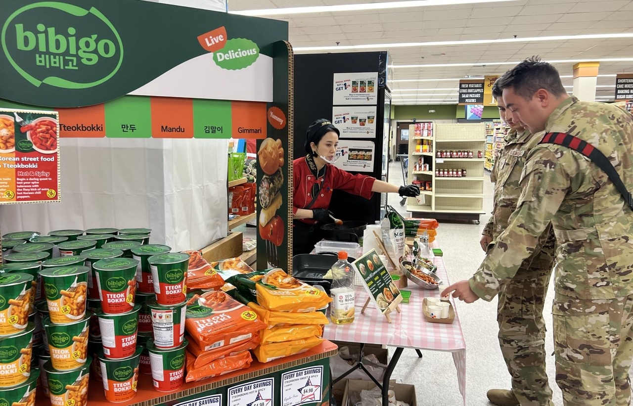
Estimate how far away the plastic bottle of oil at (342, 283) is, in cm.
199.1
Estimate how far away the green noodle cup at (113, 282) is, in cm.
113.9
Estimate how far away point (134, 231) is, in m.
1.640
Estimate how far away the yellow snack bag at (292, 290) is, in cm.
149.7
